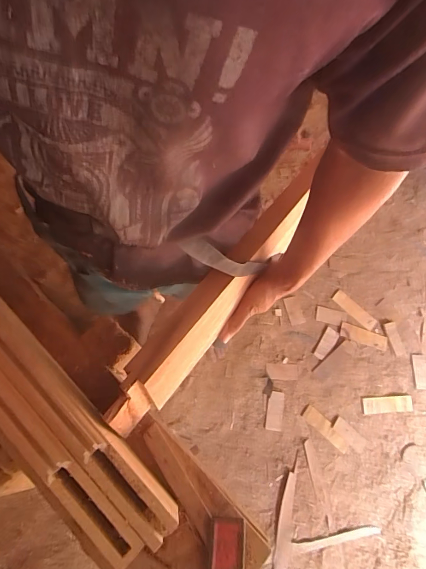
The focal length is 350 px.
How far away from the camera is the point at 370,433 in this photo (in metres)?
1.177

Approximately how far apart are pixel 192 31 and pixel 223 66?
0.075 feet

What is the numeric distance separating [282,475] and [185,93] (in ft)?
3.801

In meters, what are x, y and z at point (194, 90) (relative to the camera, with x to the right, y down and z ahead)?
(-0.010, -0.106, 0.190)

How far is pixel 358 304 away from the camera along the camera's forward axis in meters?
1.340

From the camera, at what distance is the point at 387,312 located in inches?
53.39

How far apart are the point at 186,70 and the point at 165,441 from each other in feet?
1.379

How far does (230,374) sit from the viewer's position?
1.186m

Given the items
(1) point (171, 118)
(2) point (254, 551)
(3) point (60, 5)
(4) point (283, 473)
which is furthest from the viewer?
(4) point (283, 473)

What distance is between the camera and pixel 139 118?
0.213 m

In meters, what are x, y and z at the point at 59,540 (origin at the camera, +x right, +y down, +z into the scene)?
(-0.382, 0.635, 0.864)

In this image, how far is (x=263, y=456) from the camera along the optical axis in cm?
110.7

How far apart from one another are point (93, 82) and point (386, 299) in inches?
55.67

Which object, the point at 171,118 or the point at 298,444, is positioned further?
the point at 298,444

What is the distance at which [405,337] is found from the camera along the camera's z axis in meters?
1.306

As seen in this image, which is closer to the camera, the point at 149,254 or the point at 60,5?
the point at 60,5

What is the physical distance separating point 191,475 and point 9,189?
4.217 feet

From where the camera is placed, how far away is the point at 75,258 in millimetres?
554

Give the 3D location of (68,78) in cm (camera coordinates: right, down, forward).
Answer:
(-8.0, -11.4, 19.2)

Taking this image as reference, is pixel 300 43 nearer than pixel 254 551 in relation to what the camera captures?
Yes

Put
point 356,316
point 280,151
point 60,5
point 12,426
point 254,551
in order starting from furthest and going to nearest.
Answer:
1. point 356,316
2. point 254,551
3. point 12,426
4. point 280,151
5. point 60,5

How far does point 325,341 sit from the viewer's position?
4.200ft

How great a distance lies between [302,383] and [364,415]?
9.15 inches
